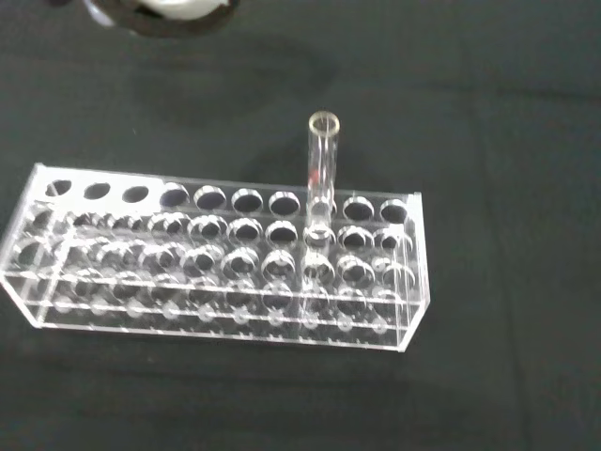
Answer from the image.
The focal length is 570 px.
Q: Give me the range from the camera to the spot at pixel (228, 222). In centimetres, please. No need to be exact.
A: 40
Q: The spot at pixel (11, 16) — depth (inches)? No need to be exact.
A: 22
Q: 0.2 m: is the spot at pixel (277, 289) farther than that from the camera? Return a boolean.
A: True
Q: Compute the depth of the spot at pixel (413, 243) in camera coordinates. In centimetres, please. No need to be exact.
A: 36
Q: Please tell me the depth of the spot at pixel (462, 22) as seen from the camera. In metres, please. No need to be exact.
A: 0.60
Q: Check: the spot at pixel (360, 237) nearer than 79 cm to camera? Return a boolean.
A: True
